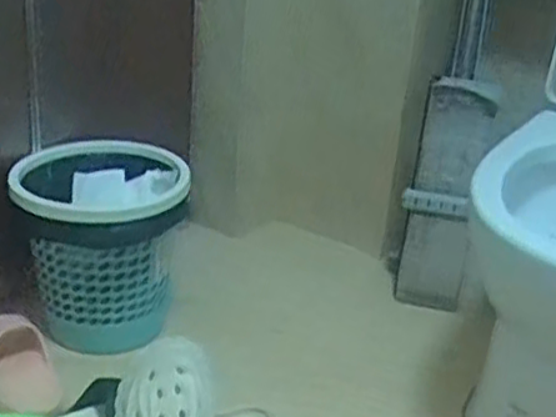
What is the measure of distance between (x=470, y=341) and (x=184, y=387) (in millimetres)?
586

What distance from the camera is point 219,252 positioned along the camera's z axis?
1420 mm

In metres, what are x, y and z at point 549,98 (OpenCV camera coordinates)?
(0.403, -0.164, 1.175)

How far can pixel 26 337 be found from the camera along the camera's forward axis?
1.155 m

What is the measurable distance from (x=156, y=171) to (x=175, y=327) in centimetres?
25.1

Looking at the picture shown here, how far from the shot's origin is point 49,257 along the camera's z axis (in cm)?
113.8

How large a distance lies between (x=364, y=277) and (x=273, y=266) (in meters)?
0.162

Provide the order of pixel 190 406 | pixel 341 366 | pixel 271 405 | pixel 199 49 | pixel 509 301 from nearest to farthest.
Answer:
pixel 190 406 < pixel 509 301 < pixel 271 405 < pixel 341 366 < pixel 199 49

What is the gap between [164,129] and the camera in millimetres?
1628

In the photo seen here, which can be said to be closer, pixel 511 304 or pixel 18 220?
pixel 511 304

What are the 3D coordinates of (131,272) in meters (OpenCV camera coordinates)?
(-0.214, 0.094, 1.162)

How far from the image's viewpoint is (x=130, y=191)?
1268 mm

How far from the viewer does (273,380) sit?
1.208 metres

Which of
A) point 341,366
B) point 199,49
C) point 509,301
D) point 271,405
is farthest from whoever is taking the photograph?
point 199,49

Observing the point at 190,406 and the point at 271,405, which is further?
the point at 271,405

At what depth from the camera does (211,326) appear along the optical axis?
4.250 feet

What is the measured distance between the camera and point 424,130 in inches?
52.65

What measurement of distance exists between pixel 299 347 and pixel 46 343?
1.352ft

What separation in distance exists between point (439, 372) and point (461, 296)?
0.132 m

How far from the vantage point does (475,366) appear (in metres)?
1.296

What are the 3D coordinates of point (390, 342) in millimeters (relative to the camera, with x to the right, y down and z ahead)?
(189, 225, 1329)

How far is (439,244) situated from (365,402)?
10.66 inches

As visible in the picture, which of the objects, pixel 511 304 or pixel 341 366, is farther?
pixel 341 366
